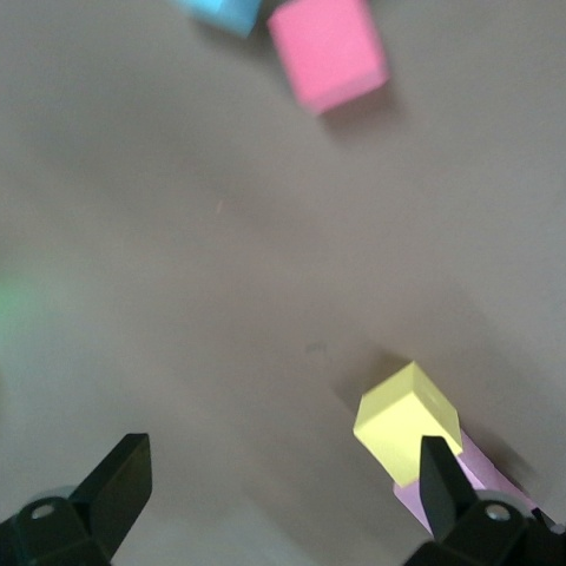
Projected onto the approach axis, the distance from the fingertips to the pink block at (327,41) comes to 6.1 in.
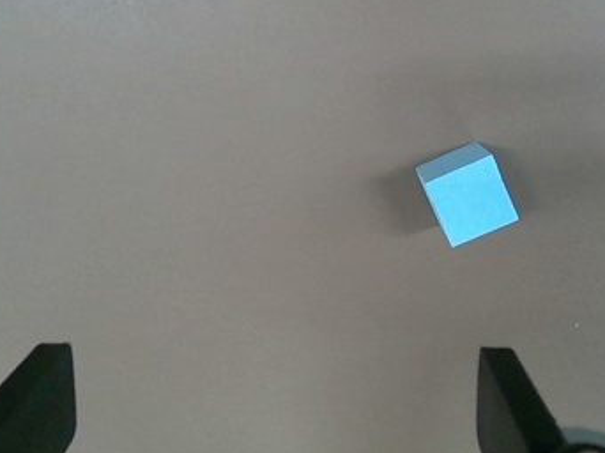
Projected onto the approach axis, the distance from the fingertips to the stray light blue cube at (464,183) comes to 15.5 in.
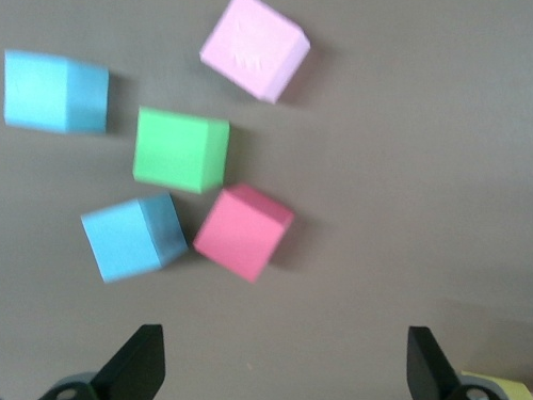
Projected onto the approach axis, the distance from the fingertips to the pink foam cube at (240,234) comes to 7.6 in.
